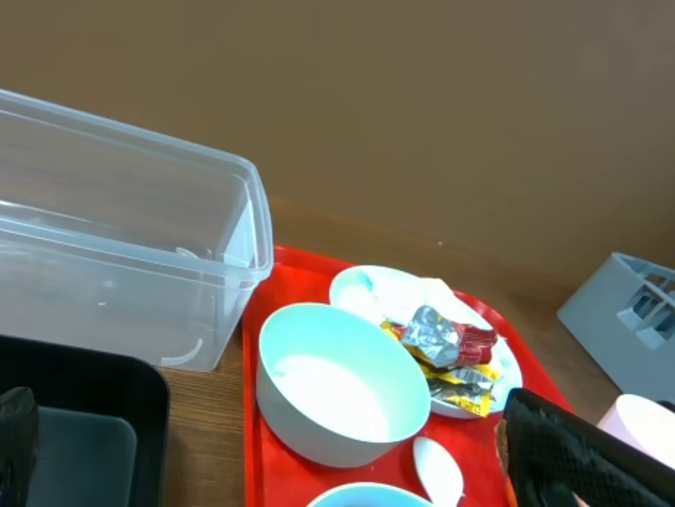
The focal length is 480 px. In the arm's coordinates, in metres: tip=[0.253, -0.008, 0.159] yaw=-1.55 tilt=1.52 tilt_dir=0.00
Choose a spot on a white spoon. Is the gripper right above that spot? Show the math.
White spoon: pixel (438, 469)
Going straight down, the gripper lands: below the image
Error right in the image ≈ 0.171 m
Error up in the image ≈ 0.132 m
Image right, in the arm's axes = (cos(yaw), sin(yaw)) = (cos(-1.55), sin(-1.55)) = (0.021, -1.000)
Image up, in the arm's axes = (-sin(yaw), cos(yaw)) = (1.000, 0.021)
Move = error right × image right + error up × image up = 0.171 × (0.021, -1.000) + 0.132 × (1.000, 0.021) = (0.136, -0.168) m
Goal = tip + move = (0.253, -0.008) + (0.136, -0.168) = (0.389, -0.176) m
Distance to move = √(0.136² + (-0.168)²) = 0.216 m
Lined up (within 0.02 m)? 0.216 ≥ 0.02, so no
